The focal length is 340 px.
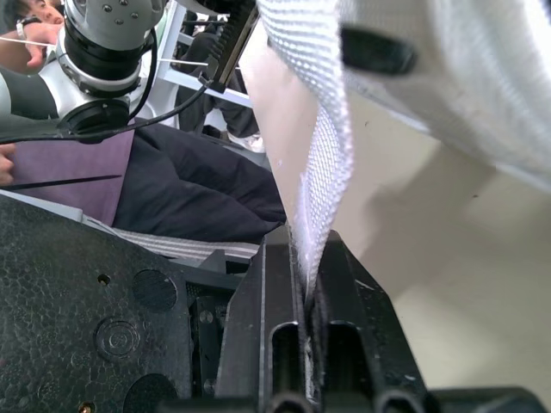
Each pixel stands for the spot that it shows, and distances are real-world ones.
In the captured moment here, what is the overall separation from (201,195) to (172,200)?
8.0 centimetres

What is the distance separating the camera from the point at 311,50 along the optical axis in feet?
0.192

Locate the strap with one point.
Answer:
(323, 172)

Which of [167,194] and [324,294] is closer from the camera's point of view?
[324,294]

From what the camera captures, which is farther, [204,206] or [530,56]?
[204,206]

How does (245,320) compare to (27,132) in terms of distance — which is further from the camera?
(27,132)

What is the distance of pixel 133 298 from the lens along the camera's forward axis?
8.27 inches

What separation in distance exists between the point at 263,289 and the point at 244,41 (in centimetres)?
12.7

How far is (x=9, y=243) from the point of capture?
18.7 centimetres

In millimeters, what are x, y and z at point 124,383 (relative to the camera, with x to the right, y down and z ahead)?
(-84, 95, 182)

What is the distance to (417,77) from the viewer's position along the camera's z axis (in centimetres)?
7.9

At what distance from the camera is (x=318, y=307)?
6.4cm

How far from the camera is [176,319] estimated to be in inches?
8.64

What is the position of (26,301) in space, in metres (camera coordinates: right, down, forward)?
(-0.134, 0.049, 0.176)

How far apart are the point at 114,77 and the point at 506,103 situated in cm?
27.5

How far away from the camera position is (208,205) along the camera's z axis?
2.644ft

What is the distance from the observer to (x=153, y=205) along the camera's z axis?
716 mm

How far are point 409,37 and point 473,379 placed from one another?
0.259 ft
